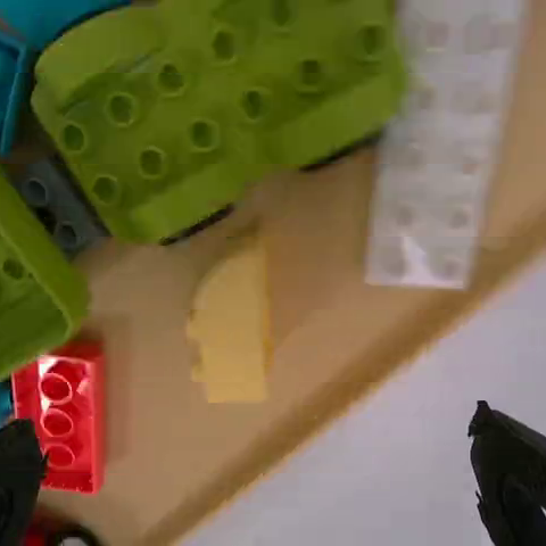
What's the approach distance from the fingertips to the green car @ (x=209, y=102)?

Roughly 61 mm

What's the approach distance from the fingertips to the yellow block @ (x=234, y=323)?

Roughly 46 mm

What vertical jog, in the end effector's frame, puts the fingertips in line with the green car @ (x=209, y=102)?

62 mm up

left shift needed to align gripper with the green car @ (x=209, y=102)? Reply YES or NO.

YES

